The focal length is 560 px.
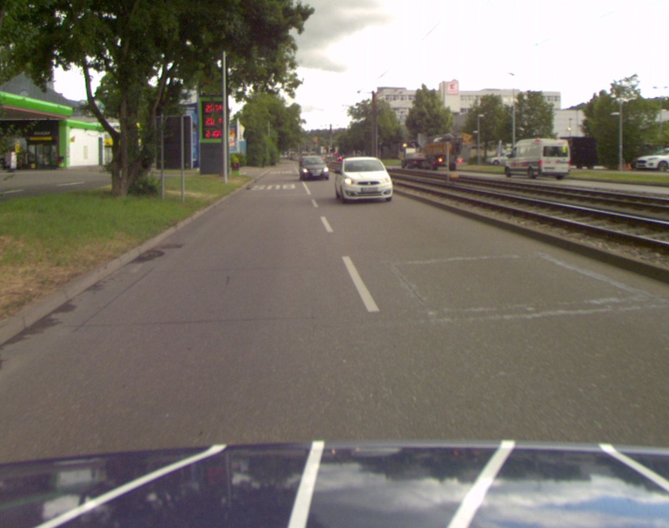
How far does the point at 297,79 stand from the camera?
110 feet

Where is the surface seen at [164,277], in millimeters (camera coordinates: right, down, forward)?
(-2583, 168, 8191)

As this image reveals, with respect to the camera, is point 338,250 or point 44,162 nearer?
point 338,250

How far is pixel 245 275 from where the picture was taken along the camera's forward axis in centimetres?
821

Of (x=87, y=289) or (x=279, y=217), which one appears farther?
(x=279, y=217)

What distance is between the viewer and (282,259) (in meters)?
9.29

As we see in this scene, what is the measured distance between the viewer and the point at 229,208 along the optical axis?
18.6 meters

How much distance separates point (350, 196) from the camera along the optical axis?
18.7 meters

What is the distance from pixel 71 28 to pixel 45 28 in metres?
5.13

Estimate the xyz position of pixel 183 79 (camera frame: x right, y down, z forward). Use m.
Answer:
(-5.10, -5.88, 17.07)

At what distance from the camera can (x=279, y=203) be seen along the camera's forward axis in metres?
19.8

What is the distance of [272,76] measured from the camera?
108 feet

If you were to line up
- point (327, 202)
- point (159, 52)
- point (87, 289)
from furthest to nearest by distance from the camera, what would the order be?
point (327, 202), point (159, 52), point (87, 289)

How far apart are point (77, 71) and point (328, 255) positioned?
10.5 meters

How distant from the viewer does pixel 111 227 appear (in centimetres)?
1086

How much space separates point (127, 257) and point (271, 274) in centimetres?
247

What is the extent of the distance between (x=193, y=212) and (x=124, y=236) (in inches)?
198

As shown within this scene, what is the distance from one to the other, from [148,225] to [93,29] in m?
6.21

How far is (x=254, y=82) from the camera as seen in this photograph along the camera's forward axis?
32.8 m

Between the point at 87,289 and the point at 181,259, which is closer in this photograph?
the point at 87,289

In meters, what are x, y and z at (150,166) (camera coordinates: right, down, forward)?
(-6.14, -3.13, 17.43)

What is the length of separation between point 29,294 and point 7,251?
7.22 feet

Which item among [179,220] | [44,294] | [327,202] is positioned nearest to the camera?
[44,294]
